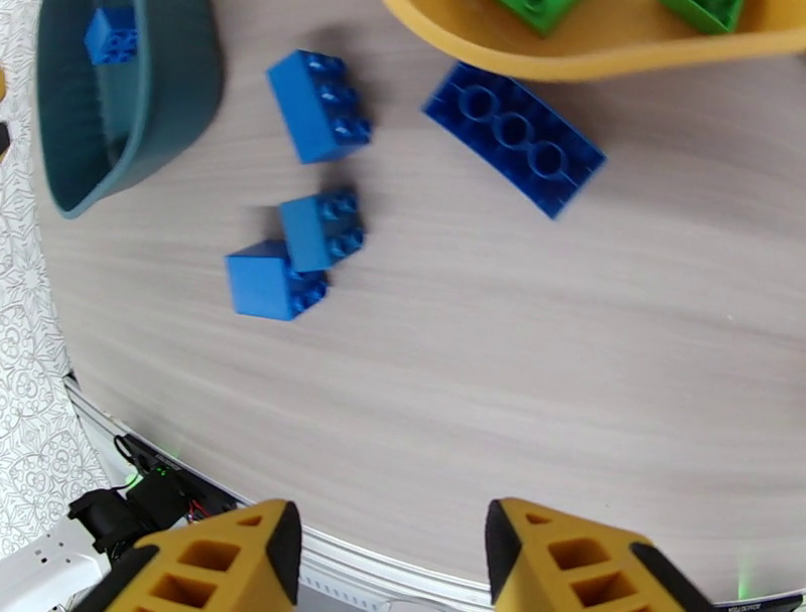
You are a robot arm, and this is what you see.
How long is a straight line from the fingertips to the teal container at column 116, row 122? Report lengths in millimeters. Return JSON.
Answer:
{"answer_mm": 325}
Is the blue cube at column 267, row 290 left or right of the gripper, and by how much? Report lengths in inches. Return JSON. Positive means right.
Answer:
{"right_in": -2.5}
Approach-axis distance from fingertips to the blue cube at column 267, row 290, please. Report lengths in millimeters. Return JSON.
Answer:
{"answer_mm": 120}
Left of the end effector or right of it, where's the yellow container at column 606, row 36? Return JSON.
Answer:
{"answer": "right"}
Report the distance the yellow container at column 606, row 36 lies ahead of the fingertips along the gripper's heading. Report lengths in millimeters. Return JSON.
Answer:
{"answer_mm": 95}
